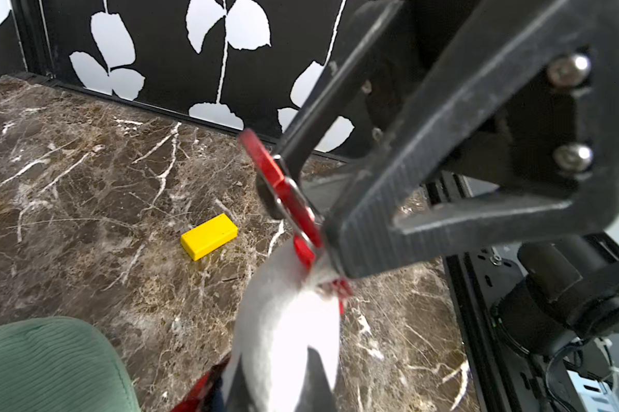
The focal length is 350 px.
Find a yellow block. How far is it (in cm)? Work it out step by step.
Location: (205, 238)
Edge pixels: (185, 250), (232, 222)
Size in pixels = √((232 − 185)² + (250 − 222)²) = 55 px
Actual size ≈ 6.0 cm
Depth = focal length × actual size ÷ size in pixels = 350 × 6.0 ÷ 55 = 38.2 cm
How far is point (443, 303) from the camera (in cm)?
39.9
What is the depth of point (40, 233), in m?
0.37
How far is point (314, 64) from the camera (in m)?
0.57
